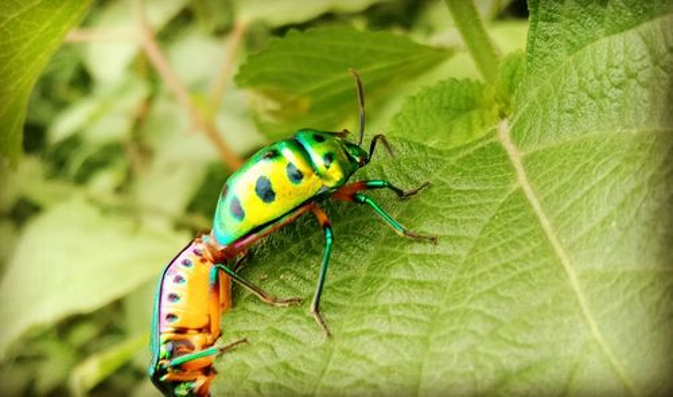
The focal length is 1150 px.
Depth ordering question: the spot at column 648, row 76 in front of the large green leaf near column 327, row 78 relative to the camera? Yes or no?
yes
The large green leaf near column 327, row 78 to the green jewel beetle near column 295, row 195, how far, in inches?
about 0.8 inches
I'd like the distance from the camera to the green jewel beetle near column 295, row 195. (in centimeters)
about 8.7 centimeters
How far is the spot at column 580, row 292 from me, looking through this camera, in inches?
about 2.8 inches
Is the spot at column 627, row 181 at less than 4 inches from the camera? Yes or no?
yes
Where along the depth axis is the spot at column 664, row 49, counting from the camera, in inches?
about 3.0 inches
